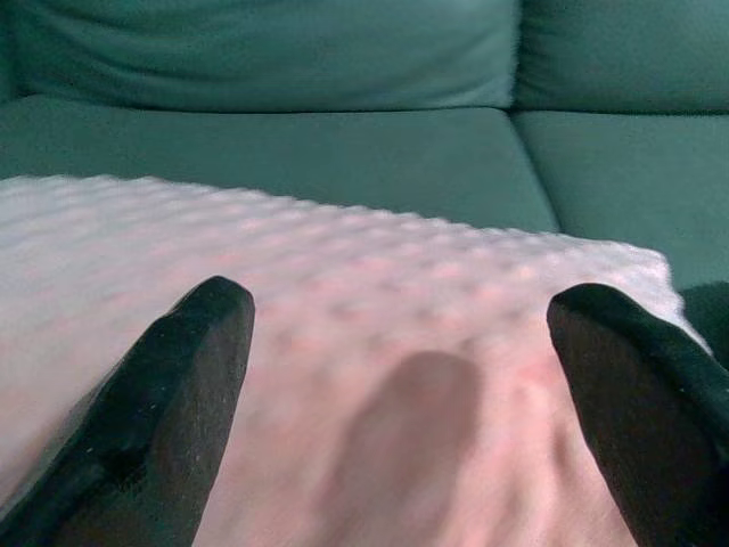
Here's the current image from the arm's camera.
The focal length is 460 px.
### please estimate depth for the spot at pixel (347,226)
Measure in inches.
About 7 in from the camera.

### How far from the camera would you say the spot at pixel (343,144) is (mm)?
The depth is 407 mm.

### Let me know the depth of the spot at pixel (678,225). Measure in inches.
14 in from the camera.

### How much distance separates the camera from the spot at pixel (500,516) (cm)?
I'd estimate 10 cm.

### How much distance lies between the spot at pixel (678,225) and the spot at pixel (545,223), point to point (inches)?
About 4 in.

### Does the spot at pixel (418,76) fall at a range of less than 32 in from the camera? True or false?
True.

